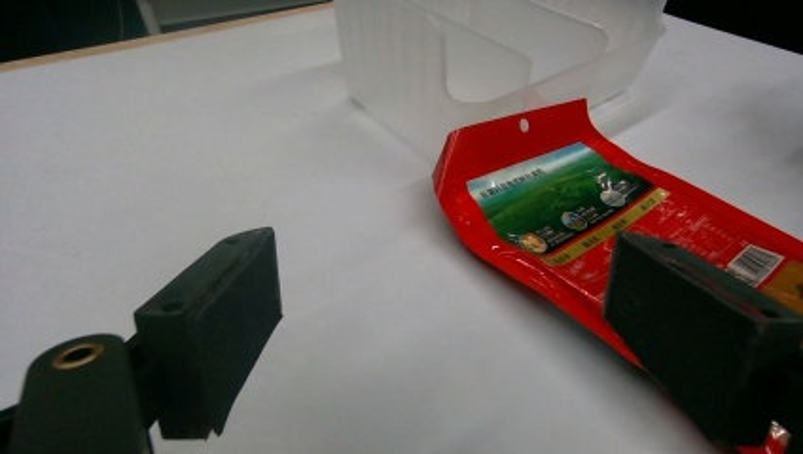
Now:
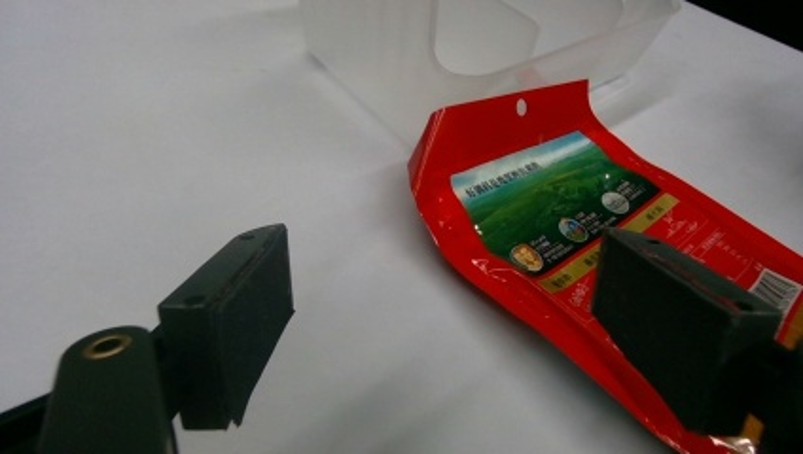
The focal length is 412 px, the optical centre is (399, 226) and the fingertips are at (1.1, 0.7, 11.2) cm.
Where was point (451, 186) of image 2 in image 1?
[468, 190]
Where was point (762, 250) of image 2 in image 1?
[749, 230]
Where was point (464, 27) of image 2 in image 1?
[474, 66]
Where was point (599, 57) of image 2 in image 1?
[593, 79]
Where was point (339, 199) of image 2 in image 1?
[380, 206]
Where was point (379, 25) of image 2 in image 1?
[404, 71]
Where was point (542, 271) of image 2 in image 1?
[546, 252]
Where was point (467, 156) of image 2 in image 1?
[480, 166]
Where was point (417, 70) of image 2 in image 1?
[435, 102]
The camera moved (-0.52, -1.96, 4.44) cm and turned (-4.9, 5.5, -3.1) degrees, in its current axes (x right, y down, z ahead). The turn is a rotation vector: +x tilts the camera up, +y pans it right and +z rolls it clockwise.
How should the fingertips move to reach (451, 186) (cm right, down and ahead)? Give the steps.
Match in image 1: (468, 190)
Lens distortion: small
Without the rotation = (468, 190) rotated by (4.9, -5.5, 3.1) degrees = (431, 157)
Disparity in y = 157 − 186 = -29 px
Pixels from centre = 157 − 226 = -69 px
Depth = (focal length × move down − pixels from centre × move ahead) / disparity = (412 × (-1.96) − (-69) × 4.44) / (-29) = (-807.52 − (-306.36)) / (-29) = -501.16 / (-29) = 17.3 cm
Right of the camera = (x − centre x) × depth / focal length = (451 − 399) × 17.3 / 412 = 2.2 cm
Down from the camera = (y − centre y) × depth / focal length = (186 − 226) × 17.3 / 412 = -1.7 cm
From the fingertips = (right, down, depth) − fingertips = (2.2, -1.7, 17.3) − (1.1, 0.7, 11.2) = (1.1, -2.4, 6.1) cm
Between the fingers? no
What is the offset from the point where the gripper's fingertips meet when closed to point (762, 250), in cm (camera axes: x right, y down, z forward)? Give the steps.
Match in image 1: (749, 230)
Lens distortion: small
Without the rotation = (749, 230) rotated by (4.9, -5.5, 3.1) degrees = (686, 212)
Disparity in x = 686 − 762 = -76 px
Pixels from centre = 686 − 399 = 287 px
Depth = (focal length × move right − pixels from centre × move ahead) / disparity = (412 × (-0.52) − 287 × 4.44) / (-76) = (-214.24 − 1274.28) / (-76) = -1488.52 / (-76) = 19.6 cm
Right of the camera ≈ 17.5 cm
Down from the camera ≈ 1.2 cm
From the fingertips = (right, down, depth) − fingertips = (17.5, 1.2, 19.6) − (1.1, 0.7, 11.2) = (16.4, 0.5, 8.4) cm
Between the fingers? no
